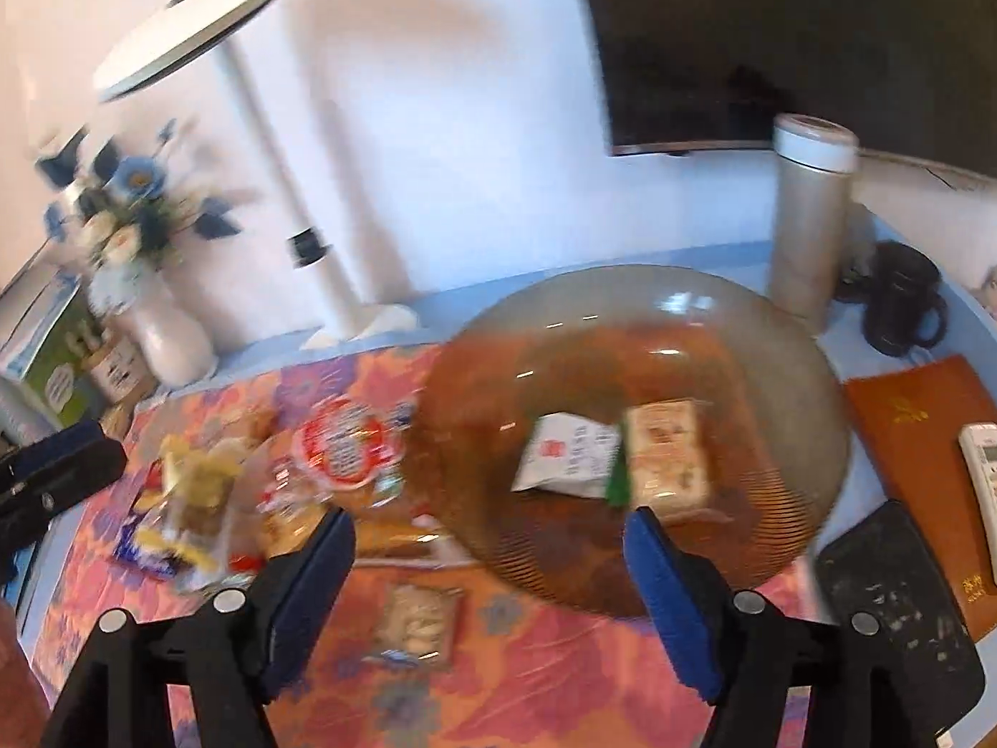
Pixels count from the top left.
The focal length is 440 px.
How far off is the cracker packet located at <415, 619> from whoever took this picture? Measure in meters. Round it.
About 0.26 meters.

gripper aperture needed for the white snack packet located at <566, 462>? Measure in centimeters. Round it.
About 6 centimeters.

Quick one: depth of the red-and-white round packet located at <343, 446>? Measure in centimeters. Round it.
About 27 centimeters.

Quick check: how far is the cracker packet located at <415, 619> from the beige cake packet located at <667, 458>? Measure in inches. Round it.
About 7 inches.

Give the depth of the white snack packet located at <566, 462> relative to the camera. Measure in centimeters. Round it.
About 29 centimeters.

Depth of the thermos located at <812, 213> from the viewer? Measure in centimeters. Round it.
About 26 centimeters.

